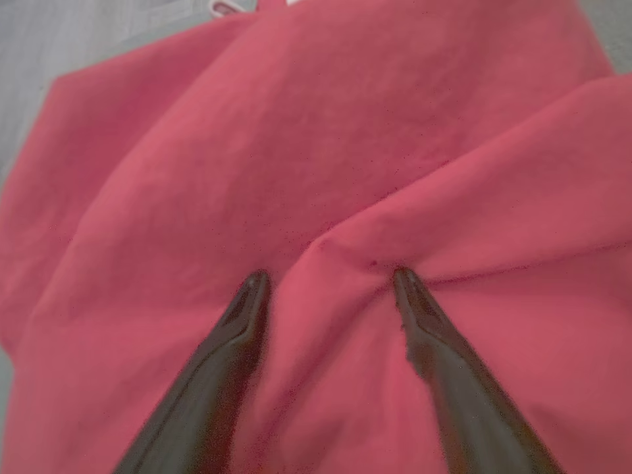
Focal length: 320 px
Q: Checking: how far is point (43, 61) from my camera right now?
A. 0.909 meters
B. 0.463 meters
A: A. 0.909 meters
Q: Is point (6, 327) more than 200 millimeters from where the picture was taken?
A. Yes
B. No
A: B. No
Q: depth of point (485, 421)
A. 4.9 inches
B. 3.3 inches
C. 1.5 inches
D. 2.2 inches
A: D. 2.2 inches
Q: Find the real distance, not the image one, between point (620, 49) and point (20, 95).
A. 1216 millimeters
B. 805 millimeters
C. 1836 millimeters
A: A. 1216 millimeters
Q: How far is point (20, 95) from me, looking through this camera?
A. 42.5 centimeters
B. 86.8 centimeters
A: B. 86.8 centimeters
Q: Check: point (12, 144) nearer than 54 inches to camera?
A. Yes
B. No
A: A. Yes
